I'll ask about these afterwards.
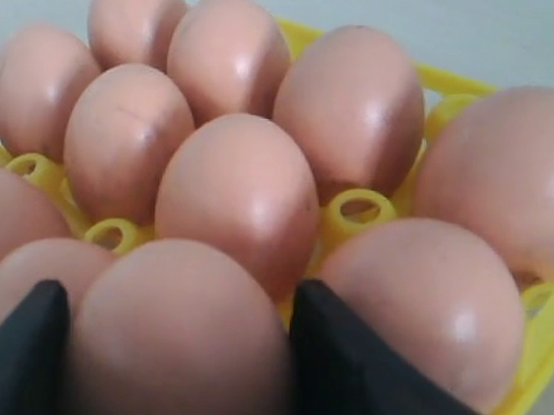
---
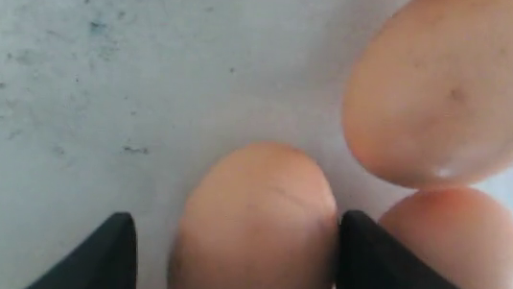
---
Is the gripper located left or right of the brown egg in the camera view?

left

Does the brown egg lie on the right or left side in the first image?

left

